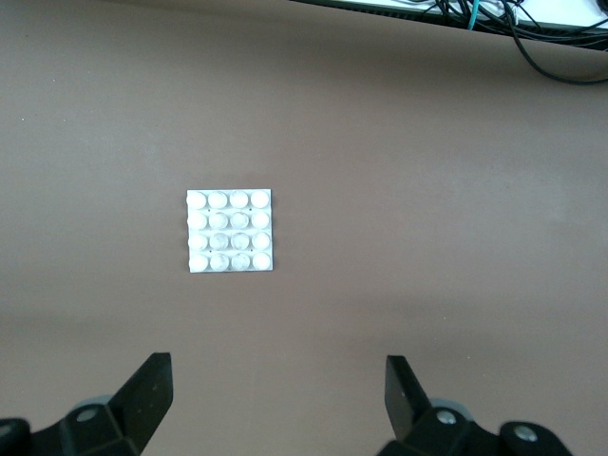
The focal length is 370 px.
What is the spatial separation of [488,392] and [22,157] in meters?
0.833

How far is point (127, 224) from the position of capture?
565mm

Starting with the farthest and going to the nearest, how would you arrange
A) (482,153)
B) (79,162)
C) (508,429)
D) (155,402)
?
(482,153)
(79,162)
(155,402)
(508,429)

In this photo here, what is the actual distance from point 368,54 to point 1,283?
66.9 cm

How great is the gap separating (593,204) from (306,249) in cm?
49.1

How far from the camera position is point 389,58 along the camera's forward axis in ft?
1.916

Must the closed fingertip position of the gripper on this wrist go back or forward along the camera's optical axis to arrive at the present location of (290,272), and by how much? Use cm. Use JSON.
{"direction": "forward", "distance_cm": 42.0}

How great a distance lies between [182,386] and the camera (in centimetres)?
57.8

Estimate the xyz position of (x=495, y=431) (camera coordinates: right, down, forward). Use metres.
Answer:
(0.318, 0.341, 0.613)

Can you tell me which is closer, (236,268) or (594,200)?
(236,268)

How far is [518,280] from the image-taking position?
0.610 metres

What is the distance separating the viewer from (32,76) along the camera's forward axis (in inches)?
21.62

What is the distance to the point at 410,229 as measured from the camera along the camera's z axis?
0.595 metres

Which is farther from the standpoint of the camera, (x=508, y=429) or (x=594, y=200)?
(x=594, y=200)

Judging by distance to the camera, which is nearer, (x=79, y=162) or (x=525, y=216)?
(x=79, y=162)

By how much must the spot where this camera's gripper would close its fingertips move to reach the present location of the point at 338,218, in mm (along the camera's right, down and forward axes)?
(62, -78, 423)

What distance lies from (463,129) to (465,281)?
0.249 m

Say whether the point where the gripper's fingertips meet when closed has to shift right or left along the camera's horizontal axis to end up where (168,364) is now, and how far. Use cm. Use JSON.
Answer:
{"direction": "left", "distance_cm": 4.7}

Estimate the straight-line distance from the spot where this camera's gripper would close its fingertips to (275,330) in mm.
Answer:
435

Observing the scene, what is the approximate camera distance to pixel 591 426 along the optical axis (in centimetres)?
62.6

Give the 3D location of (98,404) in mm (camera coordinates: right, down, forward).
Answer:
(-63, 53, 110)

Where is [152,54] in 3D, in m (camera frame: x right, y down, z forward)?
(-0.236, -0.268, 0.559)

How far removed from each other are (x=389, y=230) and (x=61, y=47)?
57.6 centimetres

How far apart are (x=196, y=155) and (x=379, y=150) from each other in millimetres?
288

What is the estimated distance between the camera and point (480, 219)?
0.602 metres

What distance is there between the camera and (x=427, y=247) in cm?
59.8

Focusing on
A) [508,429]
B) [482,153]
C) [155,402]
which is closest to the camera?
[508,429]
